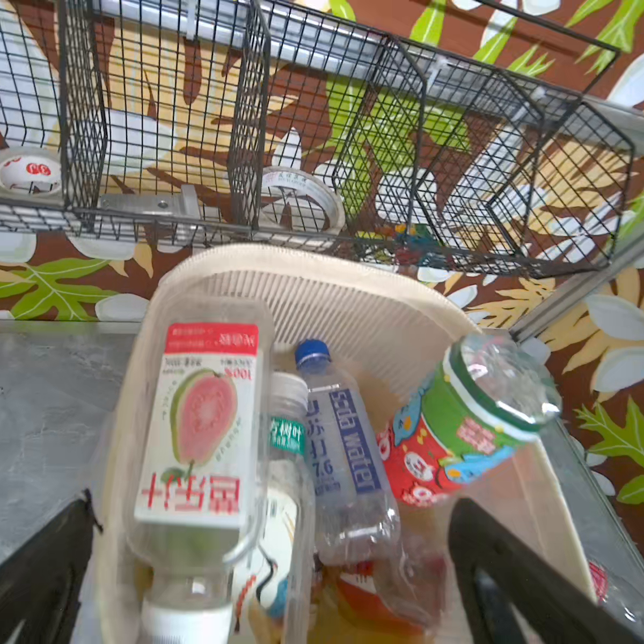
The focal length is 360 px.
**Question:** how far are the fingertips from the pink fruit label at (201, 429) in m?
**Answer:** Roughly 0.084 metres

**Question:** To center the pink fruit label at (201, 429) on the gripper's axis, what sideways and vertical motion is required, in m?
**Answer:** 0.033 metres left, then 0.035 metres down

